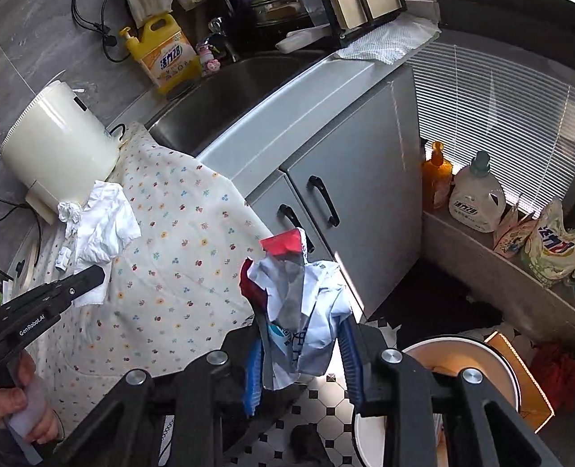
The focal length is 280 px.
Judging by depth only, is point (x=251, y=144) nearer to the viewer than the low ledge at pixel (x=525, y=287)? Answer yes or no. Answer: yes
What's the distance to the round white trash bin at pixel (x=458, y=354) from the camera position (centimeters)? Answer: 34.6cm
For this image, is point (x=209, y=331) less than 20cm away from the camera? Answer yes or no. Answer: no
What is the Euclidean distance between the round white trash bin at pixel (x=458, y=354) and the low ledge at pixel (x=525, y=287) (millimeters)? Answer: 487mm
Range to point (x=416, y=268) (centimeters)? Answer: 102.6cm
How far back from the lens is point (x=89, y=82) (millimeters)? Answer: 512mm
